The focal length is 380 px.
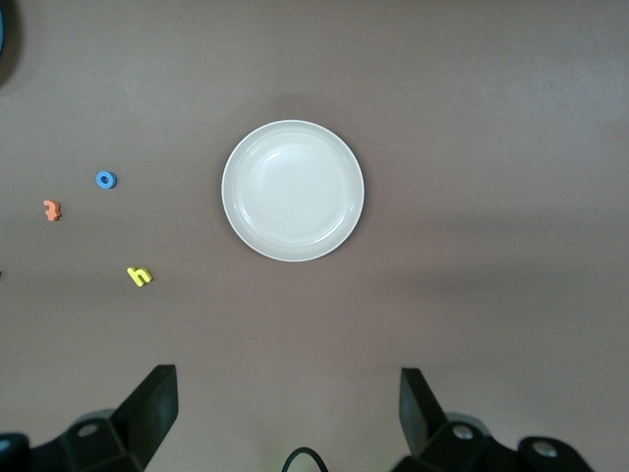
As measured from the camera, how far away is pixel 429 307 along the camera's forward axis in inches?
23.37

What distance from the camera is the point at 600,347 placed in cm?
60.3

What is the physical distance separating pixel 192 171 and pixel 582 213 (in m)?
0.575

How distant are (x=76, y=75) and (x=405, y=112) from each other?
1.512 feet

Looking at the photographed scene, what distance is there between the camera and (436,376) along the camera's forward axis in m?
0.621

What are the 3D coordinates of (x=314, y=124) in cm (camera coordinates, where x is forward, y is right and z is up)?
(51.0, -0.3, 15.2)

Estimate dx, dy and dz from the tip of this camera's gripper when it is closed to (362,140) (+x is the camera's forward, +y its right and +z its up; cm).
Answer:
(37.2, 7.4, 19.7)

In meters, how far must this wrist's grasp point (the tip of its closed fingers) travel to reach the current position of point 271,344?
0.470

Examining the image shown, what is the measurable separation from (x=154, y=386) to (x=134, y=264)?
514mm

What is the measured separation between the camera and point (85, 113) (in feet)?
1.759

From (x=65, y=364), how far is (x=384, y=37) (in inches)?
28.20

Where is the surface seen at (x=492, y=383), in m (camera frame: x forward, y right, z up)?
(0.622, 0.290, -0.240)

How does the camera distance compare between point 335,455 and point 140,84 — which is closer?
point 140,84

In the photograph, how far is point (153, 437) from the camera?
5.06 inches

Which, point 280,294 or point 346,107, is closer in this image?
point 346,107

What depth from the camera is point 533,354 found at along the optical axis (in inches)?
23.96

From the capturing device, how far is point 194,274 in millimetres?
591

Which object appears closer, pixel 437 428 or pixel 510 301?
pixel 437 428

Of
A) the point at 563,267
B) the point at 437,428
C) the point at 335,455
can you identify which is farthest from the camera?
the point at 335,455

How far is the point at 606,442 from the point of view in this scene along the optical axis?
641 millimetres

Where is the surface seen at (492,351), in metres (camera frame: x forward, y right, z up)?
(0.609, 0.283, -0.184)

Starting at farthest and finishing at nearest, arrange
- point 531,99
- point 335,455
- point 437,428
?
point 335,455, point 531,99, point 437,428

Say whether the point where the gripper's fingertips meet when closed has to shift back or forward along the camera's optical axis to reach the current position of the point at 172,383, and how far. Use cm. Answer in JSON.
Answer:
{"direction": "back", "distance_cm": 1.9}

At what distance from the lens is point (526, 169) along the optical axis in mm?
540

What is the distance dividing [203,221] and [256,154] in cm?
13.0

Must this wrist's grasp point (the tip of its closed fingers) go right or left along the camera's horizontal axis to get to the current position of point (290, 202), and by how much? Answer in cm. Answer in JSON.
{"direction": "left", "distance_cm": 2.8}

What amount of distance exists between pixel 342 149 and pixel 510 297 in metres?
0.346
